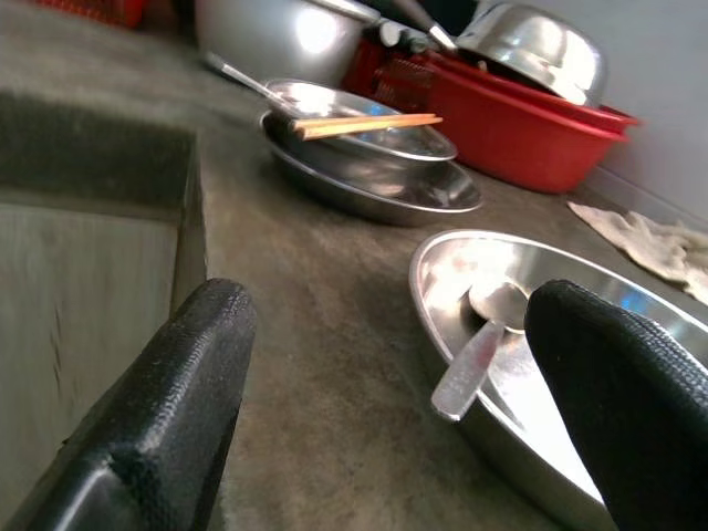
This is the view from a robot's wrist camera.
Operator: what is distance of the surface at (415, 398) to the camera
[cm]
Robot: 17.5 cm
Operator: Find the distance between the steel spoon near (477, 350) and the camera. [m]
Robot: 0.155 m
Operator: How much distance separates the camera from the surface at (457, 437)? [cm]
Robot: 16.5 cm
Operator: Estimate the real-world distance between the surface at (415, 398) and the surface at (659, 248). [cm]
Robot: 42.8 cm
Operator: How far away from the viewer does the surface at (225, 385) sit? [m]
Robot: 0.077 m
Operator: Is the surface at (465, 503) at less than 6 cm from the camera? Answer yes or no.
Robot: no
